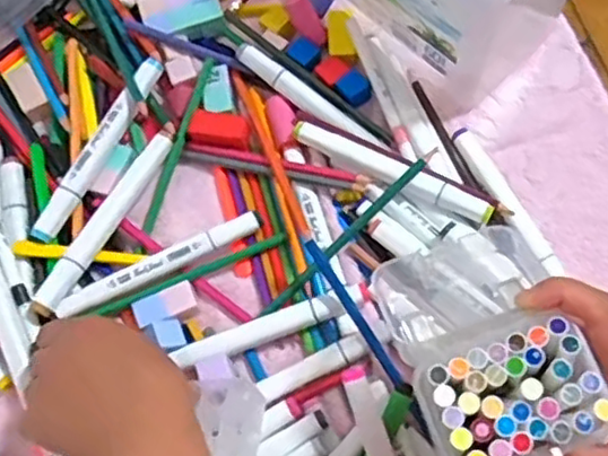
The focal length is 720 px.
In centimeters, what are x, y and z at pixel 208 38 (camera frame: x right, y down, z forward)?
(-7.5, -15.2, 58.6)

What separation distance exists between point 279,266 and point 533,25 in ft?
0.933

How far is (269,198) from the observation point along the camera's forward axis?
530 millimetres

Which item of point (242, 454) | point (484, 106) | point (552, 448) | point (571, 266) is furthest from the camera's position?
point (484, 106)

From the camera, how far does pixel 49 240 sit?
51.7 cm

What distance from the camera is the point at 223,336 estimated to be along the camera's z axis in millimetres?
486

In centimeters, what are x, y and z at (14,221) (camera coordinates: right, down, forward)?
(-20.2, -0.4, 53.0)

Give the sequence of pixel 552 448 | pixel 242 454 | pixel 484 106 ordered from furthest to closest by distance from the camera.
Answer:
pixel 484 106 > pixel 242 454 > pixel 552 448

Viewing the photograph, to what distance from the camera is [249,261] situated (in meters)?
0.518

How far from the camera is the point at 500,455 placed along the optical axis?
1.028 ft

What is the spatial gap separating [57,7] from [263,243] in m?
0.279

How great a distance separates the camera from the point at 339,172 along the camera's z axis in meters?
0.515

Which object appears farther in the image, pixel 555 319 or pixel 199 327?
pixel 199 327

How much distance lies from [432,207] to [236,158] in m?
0.149

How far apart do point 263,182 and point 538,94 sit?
224mm

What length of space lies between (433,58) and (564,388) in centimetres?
28.1

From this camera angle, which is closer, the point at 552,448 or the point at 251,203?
the point at 552,448

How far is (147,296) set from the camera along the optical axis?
50.6 cm

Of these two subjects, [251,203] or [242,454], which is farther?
[251,203]

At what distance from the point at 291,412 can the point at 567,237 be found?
0.231m

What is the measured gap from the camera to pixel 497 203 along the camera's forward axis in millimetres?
498

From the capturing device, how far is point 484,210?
48.9cm

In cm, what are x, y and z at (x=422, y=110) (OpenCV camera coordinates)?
(9.0, -9.0, 53.7)
